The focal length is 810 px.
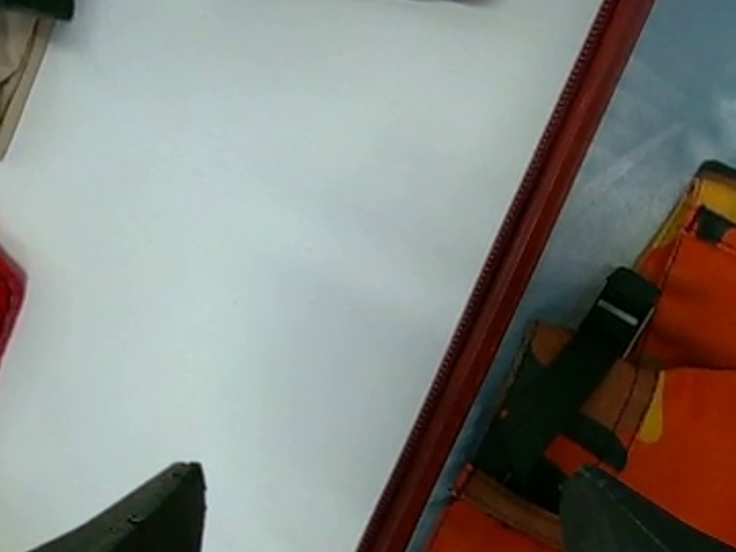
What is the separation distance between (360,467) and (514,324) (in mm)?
157

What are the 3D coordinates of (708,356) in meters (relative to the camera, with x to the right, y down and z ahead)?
(0.108, 0.026, 0.250)

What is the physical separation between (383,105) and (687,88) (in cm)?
14.9

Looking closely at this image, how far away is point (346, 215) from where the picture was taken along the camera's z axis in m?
0.378

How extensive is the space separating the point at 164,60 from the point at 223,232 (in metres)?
0.103

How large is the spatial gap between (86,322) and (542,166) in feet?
1.037

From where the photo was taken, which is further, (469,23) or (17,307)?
(17,307)

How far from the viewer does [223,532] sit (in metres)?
0.394

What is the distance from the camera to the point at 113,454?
0.435 metres

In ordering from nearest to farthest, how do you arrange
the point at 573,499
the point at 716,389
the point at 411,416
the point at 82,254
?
the point at 573,499, the point at 716,389, the point at 411,416, the point at 82,254

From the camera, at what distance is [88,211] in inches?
18.15

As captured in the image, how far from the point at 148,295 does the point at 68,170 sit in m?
0.096

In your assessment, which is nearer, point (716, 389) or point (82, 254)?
point (716, 389)

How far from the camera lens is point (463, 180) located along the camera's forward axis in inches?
13.84

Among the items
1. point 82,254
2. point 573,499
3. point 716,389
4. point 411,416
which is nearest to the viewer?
point 573,499

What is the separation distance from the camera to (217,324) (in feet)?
1.341

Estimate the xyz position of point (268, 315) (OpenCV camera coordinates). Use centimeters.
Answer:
(-4.8, 2.0, 39.4)

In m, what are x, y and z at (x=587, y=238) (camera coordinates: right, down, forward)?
(0.065, -0.011, 0.239)

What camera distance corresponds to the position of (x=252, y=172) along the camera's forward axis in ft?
1.335

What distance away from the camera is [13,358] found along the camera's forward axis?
1.577 ft

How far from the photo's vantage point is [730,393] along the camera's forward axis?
238 mm

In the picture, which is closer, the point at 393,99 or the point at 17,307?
the point at 393,99

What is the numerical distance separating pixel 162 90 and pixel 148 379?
0.153 m
